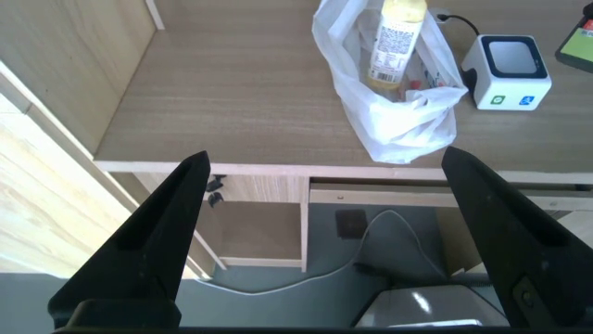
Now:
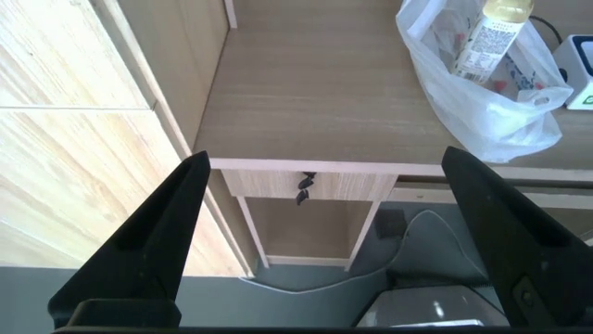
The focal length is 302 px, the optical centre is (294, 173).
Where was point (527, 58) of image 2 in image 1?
[433, 59]
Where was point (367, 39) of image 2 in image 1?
[293, 39]
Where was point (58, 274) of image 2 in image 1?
[15, 278]
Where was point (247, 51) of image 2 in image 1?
[170, 52]
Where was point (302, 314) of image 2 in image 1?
[256, 315]
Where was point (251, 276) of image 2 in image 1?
[207, 277]
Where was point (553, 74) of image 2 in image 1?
[452, 74]
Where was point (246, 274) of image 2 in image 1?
[199, 276]
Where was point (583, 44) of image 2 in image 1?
[491, 44]
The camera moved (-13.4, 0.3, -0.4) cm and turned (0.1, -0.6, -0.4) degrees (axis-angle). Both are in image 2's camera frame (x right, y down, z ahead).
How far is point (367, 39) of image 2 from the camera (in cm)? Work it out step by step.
Match in image 1: (293, 39)
Lens distortion: small
With the camera's turn undone = (293, 39) rotated by (-0.1, 0.6, 0.4) degrees = (297, 40)
Shift in x = 297 - 367 = -70 px
Pixels from centre = 297 - 294 = 3 px
Depth = (focal length * move right - pixels from centre * move ahead) / shift = (302 * (-13.4) - 3 * (-0.4)) / (-70) = (-4046.8 - (-1.2)) / (-70) = -4045.6 / (-70) = 57.8 cm
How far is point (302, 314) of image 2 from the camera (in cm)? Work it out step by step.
Match in image 1: (256, 315)
Lens distortion: small
With the camera's turn undone = (256, 315) rotated by (-0.1, 0.6, 0.4) degrees = (258, 315)
Shift in x = 258 - 302 = -44 px
Pixels from centre = 258 - 294 = -36 px
Depth = (focal length * move right - pixels from centre * move ahead) / shift = (302 * (-13.4) - (-36) * (-0.4)) / (-44) = (-4046.8 - 14.4) / (-44) = -4061.2 / (-44) = 92.3 cm
